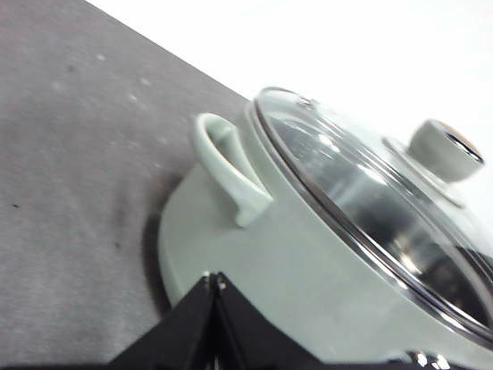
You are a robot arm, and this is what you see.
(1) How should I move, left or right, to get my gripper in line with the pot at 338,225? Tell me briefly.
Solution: Looks like right.
